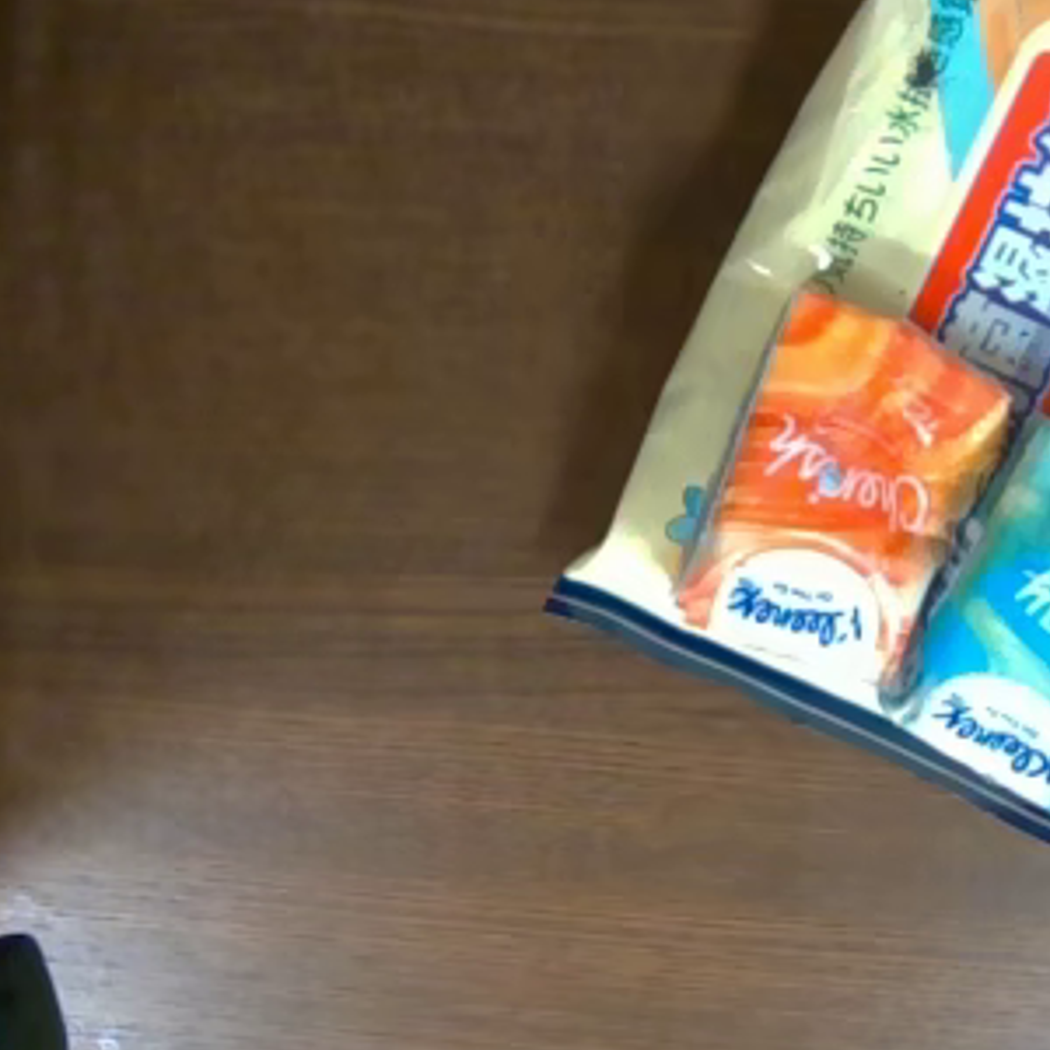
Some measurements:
The physical width of the orange sachet comes out to 0.05 m.
The longest side of the orange sachet is approximately 0.07 m.
